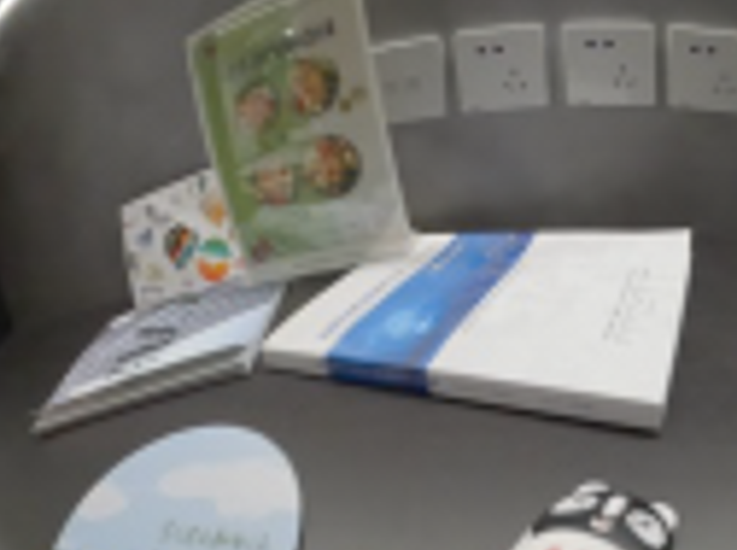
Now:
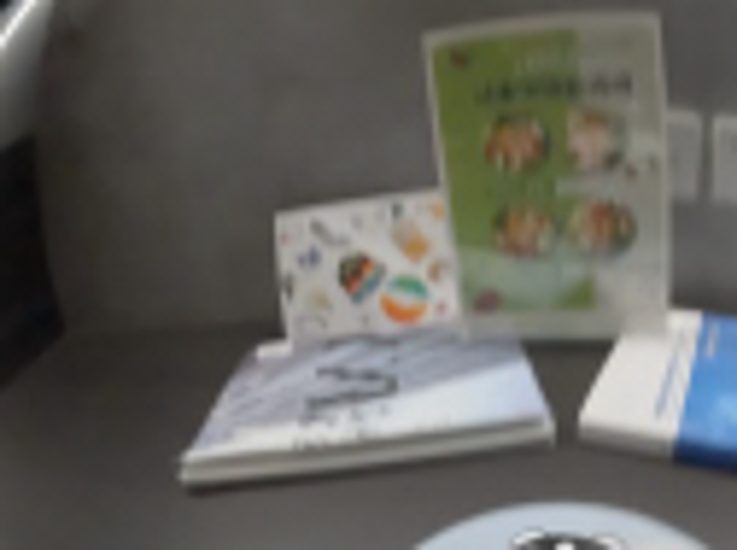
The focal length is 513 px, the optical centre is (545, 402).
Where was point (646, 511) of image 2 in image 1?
[281, 429]
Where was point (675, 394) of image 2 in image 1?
[357, 314]
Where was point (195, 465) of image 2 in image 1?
[43, 416]
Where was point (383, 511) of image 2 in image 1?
[125, 438]
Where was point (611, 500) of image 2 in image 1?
[262, 419]
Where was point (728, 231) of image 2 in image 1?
[488, 142]
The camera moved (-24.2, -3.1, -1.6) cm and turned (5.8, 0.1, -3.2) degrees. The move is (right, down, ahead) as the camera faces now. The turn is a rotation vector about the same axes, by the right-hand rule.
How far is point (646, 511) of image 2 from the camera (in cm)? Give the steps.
In image 1: (281, 429)
Lens distortion: too large to triangulate
Depth ≈ 32.1 cm
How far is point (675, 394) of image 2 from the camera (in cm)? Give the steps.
In image 1: (357, 314)
Lens distortion: too large to triangulate
Depth ≈ 39.1 cm
